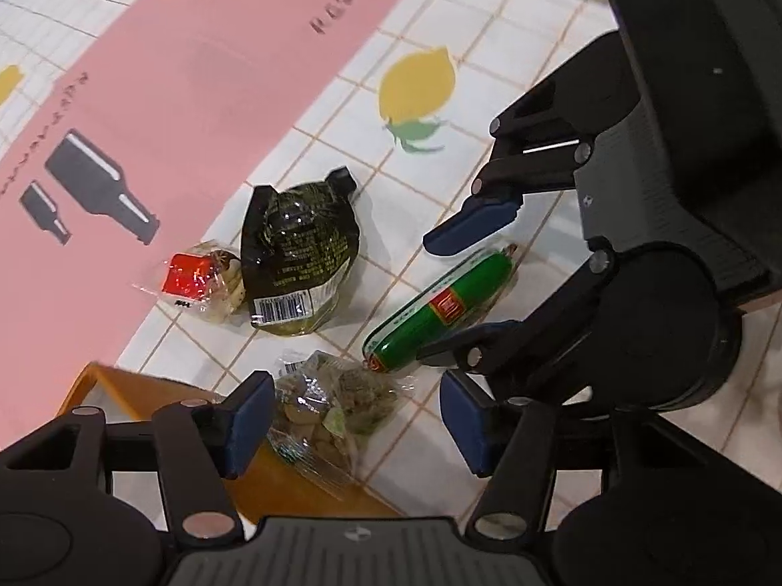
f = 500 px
For a two-finger grasp, how wide is the dark green packet? approximately 2.4 inches
I want to know how far the dark green packet is from the camera. approximately 10.1 inches
please estimate depth for the tablecloth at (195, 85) approximately 13.9 inches
Looking at this photo, what's the depth of the red label? approximately 9.4 inches
